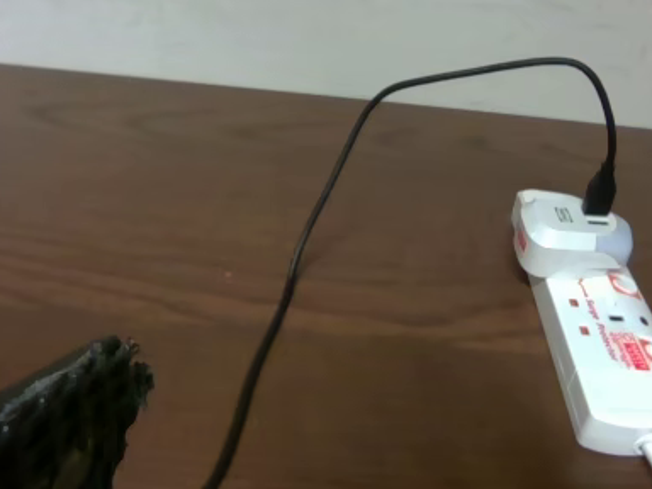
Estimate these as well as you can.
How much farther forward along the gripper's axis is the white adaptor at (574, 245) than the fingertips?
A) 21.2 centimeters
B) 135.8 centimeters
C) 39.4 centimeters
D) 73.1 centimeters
A
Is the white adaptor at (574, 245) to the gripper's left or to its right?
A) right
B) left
A
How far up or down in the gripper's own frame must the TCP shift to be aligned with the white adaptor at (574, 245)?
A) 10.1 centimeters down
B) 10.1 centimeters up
A
